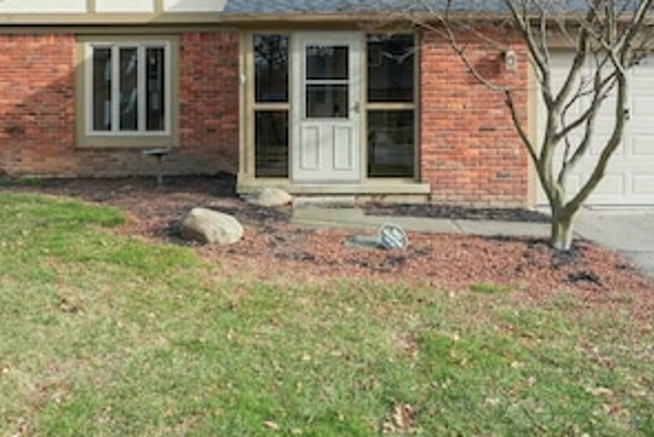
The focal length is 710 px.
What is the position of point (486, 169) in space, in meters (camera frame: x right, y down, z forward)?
(2.31, -0.74, 10.27)

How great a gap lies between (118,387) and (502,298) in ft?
10.3

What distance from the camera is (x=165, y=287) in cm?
595

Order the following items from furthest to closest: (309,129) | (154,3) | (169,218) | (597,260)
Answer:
(154,3) > (309,129) > (169,218) > (597,260)

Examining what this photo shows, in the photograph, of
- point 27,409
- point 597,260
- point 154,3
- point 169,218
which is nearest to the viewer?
point 27,409

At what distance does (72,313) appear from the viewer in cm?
525

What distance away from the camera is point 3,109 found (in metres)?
12.7

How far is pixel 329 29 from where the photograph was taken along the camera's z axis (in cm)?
1032

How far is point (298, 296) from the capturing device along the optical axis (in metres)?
5.83

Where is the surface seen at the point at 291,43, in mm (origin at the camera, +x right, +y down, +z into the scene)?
(-534, -2641, 10390)

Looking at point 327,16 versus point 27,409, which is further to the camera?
point 327,16

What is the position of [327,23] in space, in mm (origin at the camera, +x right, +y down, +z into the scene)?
(-2, -2878, 10143)

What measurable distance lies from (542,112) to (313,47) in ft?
11.5

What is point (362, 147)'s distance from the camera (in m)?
10.5

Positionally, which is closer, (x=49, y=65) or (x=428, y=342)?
(x=428, y=342)

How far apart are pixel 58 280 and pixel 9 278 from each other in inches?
17.2

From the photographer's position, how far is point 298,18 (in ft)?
32.5

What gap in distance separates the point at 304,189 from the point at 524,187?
3.17 meters

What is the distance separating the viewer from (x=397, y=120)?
10.6m

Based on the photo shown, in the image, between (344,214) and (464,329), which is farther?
(344,214)

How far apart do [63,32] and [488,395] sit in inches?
435

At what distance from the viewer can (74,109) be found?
12.7 metres

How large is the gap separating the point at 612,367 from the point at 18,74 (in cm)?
1147
